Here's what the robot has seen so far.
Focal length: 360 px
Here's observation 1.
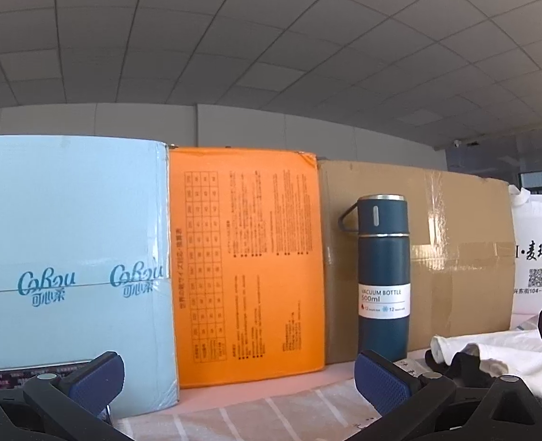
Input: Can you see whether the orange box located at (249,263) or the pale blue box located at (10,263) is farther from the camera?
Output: The orange box
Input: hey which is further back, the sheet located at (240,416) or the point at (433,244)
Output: The point at (433,244)
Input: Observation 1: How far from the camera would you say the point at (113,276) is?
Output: 29.9 cm
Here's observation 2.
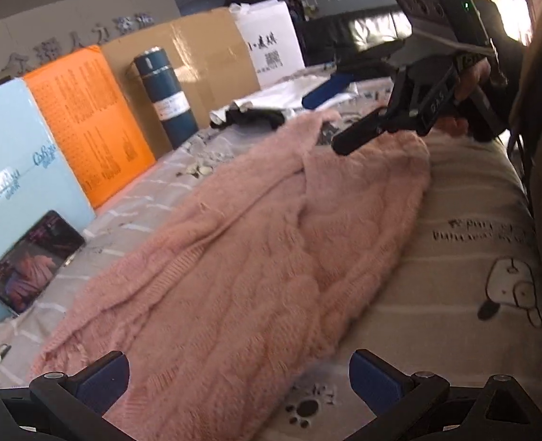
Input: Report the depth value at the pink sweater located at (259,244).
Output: 25.3 cm
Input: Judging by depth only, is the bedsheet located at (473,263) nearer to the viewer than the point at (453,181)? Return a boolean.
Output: True
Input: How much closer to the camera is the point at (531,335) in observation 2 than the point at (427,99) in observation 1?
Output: 381.0 cm
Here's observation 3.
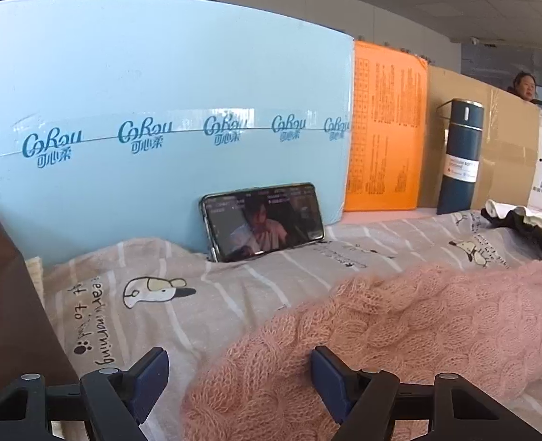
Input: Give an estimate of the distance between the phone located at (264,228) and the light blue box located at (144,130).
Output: 16.7 cm
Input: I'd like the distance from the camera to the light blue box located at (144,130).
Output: 30.5 cm
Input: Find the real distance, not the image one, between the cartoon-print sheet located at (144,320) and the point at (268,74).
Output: 28.6 cm
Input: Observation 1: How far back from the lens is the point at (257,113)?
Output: 438.7 cm
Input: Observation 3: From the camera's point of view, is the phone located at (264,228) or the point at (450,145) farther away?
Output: The point at (450,145)
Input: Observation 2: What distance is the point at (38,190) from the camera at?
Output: 43.3 cm
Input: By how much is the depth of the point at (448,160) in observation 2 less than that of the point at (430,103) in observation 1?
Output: 372.9 cm
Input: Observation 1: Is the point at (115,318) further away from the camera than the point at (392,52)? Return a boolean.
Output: False
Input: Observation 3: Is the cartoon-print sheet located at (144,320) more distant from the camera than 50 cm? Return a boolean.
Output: False
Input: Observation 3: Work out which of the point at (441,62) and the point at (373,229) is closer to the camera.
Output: The point at (373,229)
